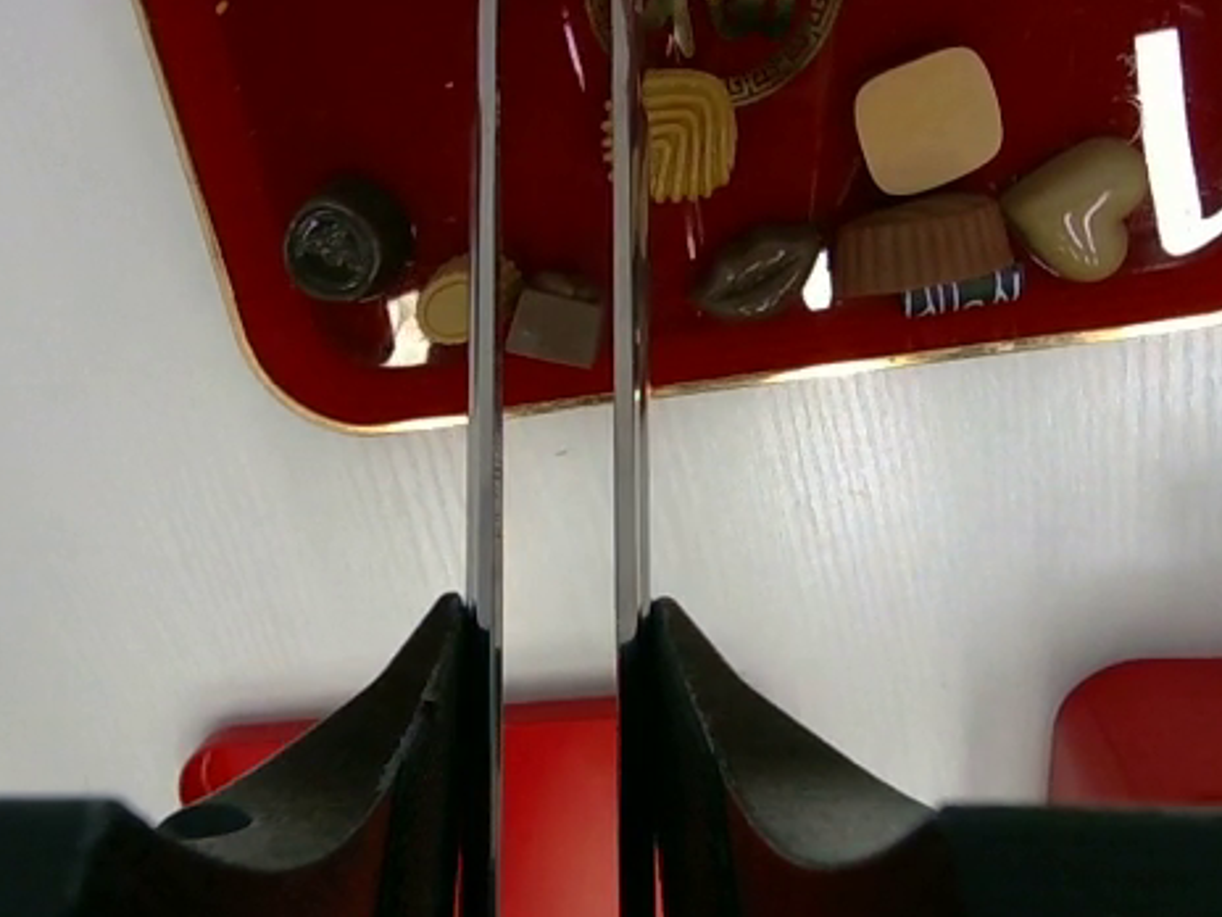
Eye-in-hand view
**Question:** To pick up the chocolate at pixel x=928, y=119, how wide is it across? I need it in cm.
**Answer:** ~2.8 cm

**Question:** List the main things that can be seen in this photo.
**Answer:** In view are a gold-rimmed tray, several small chocolate-like pieces, a pale tabletop, red objects near the bottom edge and a gripper with two long fingers.

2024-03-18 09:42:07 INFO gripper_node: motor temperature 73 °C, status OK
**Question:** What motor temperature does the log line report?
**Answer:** The log line reports a motor temperature of 73 °C.

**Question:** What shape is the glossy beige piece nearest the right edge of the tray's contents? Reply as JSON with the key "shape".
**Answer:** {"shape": "heart"}

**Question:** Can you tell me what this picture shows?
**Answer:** A two-fingered gripper reaches over a pale surface towards a red, gold-rimmed tray holding small, variously shaped pieces that look like chocolates or sweets.

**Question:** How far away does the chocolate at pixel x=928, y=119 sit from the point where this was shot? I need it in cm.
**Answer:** ~20.9 cm

